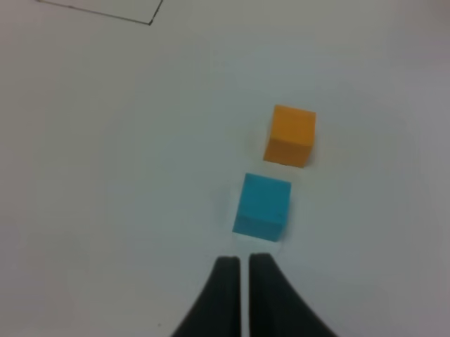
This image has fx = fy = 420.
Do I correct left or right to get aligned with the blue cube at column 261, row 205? right
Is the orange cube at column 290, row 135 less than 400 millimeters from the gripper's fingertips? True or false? True.
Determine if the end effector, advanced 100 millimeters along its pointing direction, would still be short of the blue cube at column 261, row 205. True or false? True.
